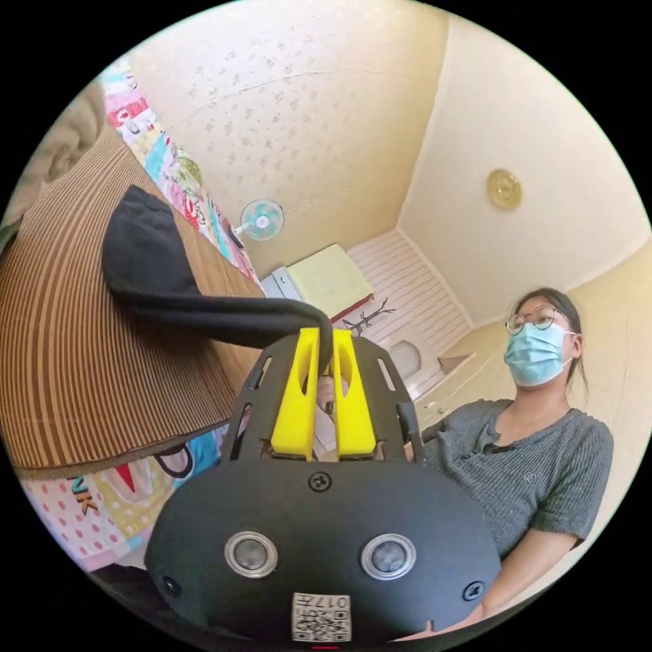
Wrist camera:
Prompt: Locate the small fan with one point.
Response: [261, 219]

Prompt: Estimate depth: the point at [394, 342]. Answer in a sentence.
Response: The point at [394, 342] is at a depth of 285 cm.

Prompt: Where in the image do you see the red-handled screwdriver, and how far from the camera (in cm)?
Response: This photo doesn't show any red-handled screwdriver.

